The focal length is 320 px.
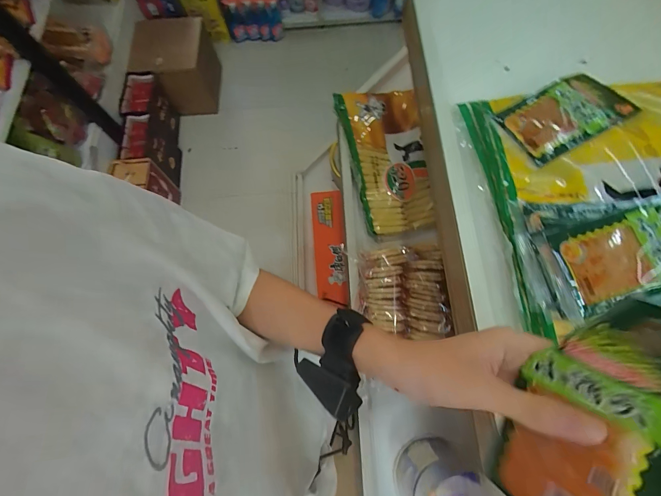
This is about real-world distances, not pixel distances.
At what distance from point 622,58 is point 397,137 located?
394 millimetres

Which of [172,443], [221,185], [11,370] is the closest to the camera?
[11,370]

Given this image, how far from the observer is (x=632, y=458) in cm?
17.5

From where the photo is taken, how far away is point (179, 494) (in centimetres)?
22.5

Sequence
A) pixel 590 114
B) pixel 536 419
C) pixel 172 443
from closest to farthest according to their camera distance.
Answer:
pixel 536 419 → pixel 172 443 → pixel 590 114

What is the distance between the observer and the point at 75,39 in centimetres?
160.9

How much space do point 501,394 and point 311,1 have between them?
249.4 centimetres

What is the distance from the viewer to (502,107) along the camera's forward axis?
43.9 centimetres

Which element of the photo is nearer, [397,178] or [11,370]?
[11,370]

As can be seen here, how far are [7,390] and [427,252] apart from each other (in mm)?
608

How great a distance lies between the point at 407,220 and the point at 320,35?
7.138ft

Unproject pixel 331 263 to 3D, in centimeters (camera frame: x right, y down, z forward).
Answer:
(0.3, 4.4, 90.2)

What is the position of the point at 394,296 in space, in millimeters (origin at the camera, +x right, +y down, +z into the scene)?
(123, 94, 619)

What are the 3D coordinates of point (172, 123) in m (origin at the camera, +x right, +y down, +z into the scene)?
(-0.899, -0.710, 1.825)

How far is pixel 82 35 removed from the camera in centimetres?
160.4

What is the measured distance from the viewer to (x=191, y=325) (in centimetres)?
29.0

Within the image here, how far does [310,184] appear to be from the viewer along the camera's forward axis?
1.23 m

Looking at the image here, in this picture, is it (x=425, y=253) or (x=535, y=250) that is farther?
(x=425, y=253)

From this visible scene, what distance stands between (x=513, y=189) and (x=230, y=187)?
184.7 centimetres

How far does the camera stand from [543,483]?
0.673 feet

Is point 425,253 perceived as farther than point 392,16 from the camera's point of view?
No

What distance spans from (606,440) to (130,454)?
283mm

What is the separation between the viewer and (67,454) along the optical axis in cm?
16.6
